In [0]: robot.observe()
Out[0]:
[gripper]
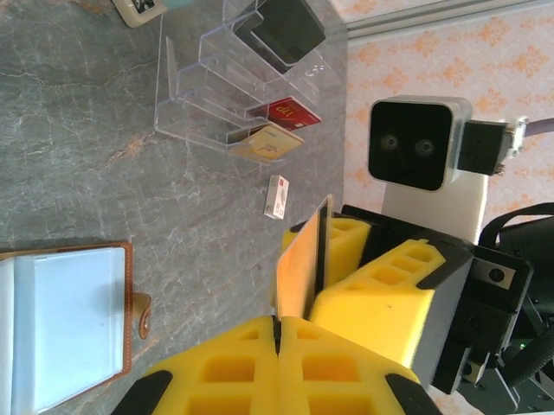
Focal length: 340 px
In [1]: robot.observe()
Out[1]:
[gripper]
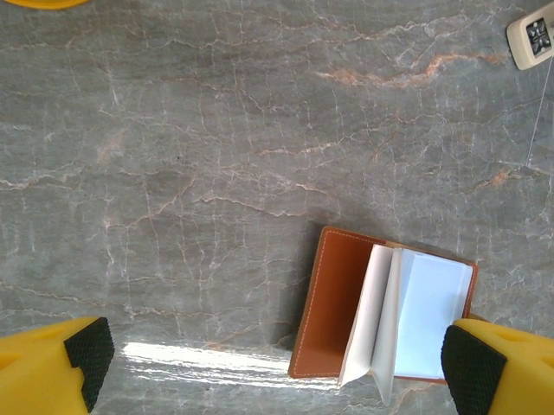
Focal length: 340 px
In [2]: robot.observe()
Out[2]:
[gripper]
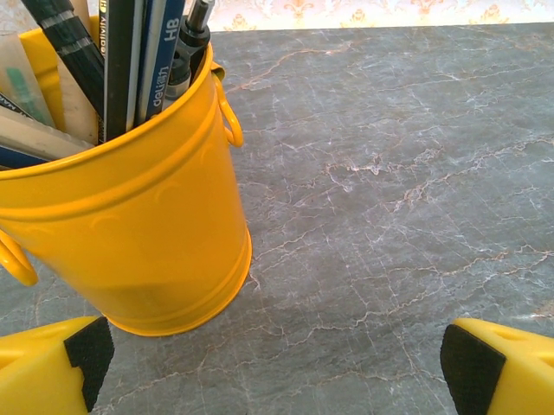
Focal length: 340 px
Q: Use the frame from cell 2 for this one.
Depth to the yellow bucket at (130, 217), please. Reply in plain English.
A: It's 10.5 cm away.
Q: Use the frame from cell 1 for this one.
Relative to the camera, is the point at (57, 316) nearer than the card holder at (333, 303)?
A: Yes
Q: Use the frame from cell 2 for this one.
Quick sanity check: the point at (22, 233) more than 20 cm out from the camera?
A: No
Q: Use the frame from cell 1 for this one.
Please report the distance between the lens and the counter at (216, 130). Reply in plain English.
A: I'd say 21.9 cm.
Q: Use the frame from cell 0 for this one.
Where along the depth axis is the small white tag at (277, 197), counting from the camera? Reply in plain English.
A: Estimated at 45.7 cm.
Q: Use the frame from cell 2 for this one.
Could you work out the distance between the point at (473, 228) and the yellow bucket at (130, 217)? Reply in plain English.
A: It comes to 18.3 cm.
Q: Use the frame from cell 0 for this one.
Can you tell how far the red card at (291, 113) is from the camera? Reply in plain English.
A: The camera is 38.2 cm from the red card at (291, 113).
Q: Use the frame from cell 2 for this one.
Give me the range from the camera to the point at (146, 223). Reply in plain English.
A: It's 11.0 cm away.
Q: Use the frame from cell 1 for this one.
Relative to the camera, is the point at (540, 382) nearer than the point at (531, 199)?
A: Yes
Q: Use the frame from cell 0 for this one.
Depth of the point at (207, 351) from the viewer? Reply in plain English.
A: I'd say 7.1 cm.
